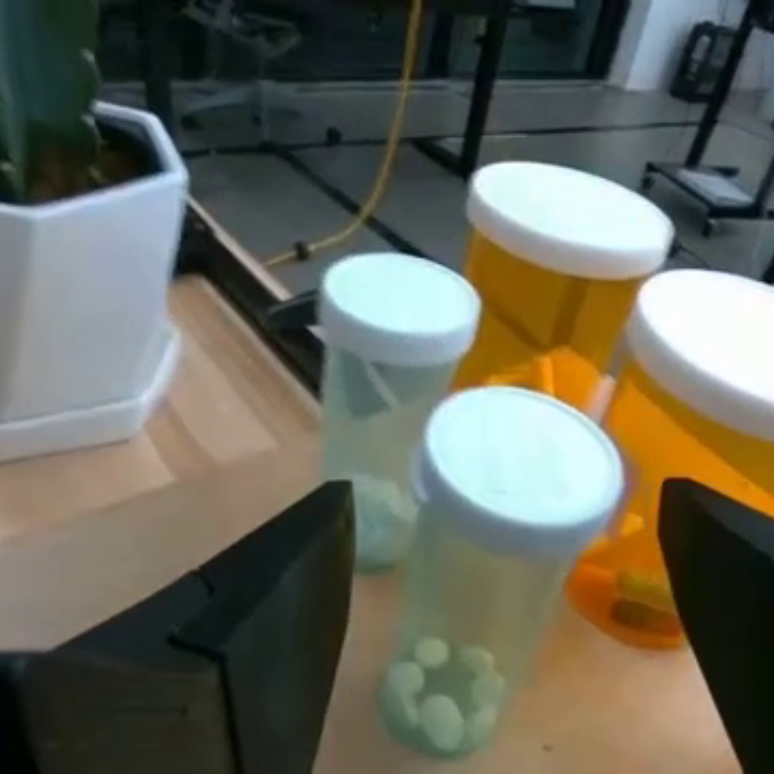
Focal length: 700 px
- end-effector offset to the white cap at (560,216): 1.2 cm to the right, 3.8 cm up, 5.2 cm forward
